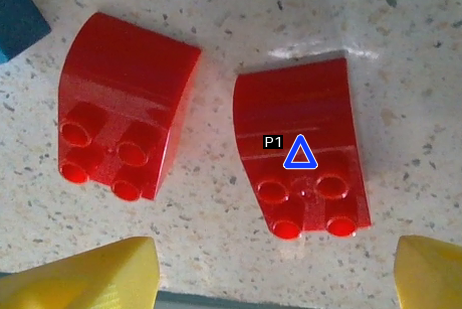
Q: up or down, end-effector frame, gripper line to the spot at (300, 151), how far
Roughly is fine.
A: Up: 2 cm.
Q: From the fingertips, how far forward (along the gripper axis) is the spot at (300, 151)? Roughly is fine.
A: 2 cm.
